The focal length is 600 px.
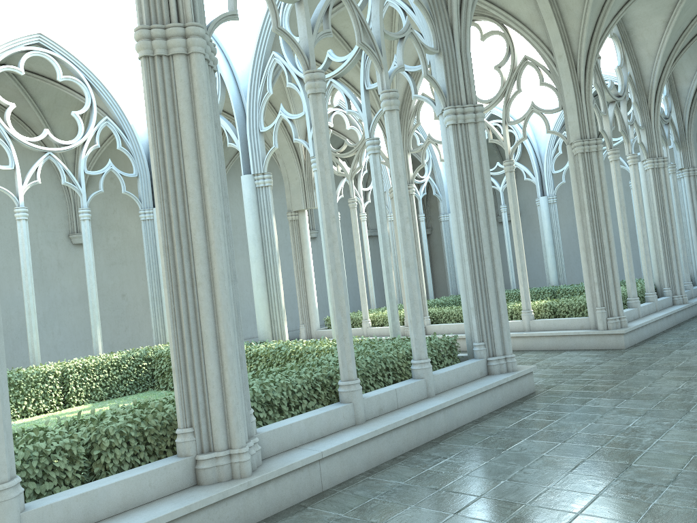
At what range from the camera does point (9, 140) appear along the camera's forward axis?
39.5 ft

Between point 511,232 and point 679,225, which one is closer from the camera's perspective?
point 679,225

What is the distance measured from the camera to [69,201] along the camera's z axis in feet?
55.5

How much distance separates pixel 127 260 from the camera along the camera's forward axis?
711 inches

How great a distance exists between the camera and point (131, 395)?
39.8 feet

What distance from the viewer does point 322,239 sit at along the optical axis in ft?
34.3

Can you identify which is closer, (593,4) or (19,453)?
(19,453)

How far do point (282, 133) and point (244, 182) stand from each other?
5.90 metres

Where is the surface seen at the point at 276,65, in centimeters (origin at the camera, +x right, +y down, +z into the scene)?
(-133, -361, 1110)

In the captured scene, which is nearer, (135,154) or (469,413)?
(469,413)

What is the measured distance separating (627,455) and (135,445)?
4242 millimetres

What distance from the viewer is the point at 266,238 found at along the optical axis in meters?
11.4

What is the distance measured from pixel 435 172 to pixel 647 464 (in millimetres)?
19010

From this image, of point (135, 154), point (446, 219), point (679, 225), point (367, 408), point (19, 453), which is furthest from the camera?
point (446, 219)

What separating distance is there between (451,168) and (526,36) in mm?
5171

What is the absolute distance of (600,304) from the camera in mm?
11628

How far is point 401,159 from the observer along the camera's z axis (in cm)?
727

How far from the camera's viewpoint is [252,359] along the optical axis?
10261 mm

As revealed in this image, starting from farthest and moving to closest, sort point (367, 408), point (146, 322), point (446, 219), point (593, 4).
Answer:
point (446, 219) → point (146, 322) → point (593, 4) → point (367, 408)

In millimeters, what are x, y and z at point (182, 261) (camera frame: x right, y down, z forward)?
(-1346, -3, 4884)

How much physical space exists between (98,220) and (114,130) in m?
4.62

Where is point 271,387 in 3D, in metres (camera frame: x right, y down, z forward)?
(-0.76, 1.25, 5.97)

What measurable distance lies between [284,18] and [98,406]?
787 centimetres
